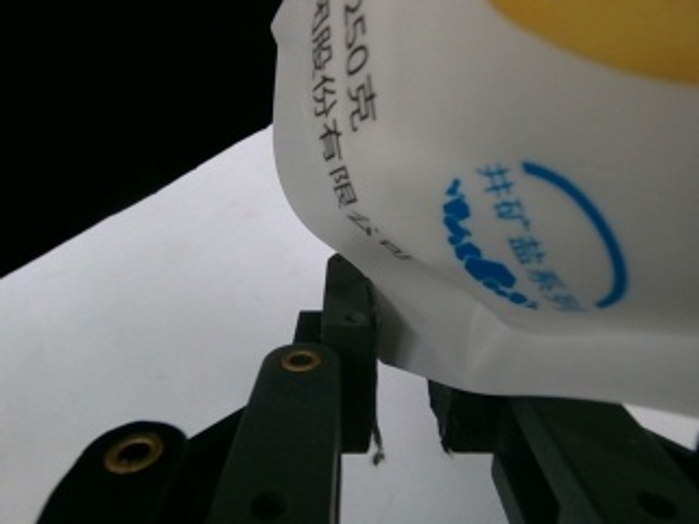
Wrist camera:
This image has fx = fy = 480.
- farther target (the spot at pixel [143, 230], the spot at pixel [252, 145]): The spot at pixel [252, 145]
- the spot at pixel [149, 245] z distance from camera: 29.5 centimeters
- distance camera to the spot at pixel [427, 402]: 15.9 centimeters
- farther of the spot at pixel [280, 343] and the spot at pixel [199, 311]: The spot at pixel [199, 311]
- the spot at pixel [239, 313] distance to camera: 22.2 centimeters
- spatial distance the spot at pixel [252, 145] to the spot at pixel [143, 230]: 10.5 centimeters
